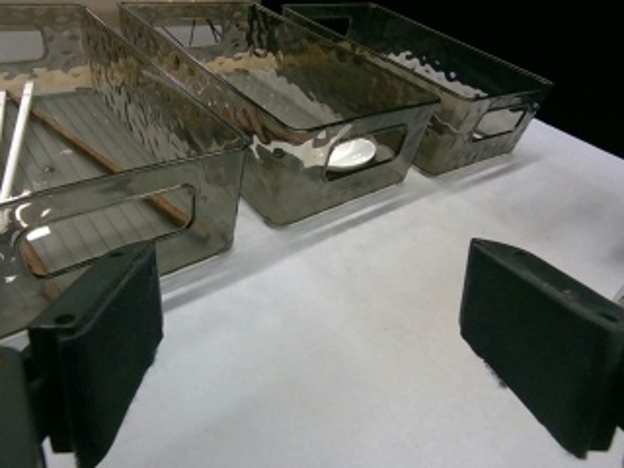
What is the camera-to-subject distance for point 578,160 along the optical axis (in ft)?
1.631

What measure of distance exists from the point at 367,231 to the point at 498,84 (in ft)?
0.873

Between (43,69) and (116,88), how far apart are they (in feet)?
0.258

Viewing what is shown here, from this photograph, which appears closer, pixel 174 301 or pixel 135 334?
pixel 135 334

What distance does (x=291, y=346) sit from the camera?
223 mm

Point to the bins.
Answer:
(108, 207)

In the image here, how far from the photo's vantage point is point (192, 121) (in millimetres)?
260

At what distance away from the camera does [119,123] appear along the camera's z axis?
350 millimetres

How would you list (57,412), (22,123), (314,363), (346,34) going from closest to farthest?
(57,412) → (314,363) → (22,123) → (346,34)

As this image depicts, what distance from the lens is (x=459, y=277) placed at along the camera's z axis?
0.973 ft

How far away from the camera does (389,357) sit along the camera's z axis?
23.1 cm

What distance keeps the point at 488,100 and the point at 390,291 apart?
0.201 m

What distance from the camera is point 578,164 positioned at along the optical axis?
488 millimetres

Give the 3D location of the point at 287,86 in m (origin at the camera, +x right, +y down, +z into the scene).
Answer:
(-0.028, -0.165, 0.472)

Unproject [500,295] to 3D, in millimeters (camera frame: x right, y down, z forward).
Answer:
(39, 13, 91)

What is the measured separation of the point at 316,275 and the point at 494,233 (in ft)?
0.544

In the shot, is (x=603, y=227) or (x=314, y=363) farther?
(x=603, y=227)

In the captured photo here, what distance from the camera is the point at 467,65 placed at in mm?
488
